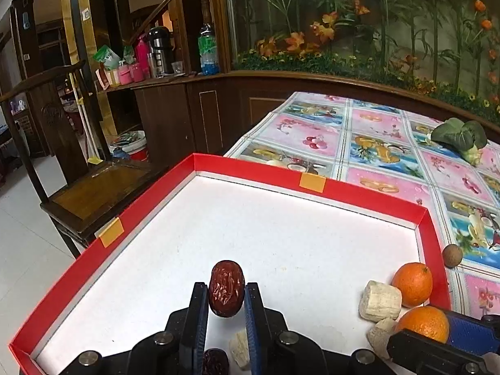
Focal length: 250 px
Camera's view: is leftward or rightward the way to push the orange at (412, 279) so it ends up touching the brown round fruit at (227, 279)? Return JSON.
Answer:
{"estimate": "leftward"}
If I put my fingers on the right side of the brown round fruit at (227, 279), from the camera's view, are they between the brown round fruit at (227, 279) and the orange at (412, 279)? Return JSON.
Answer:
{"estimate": "yes"}
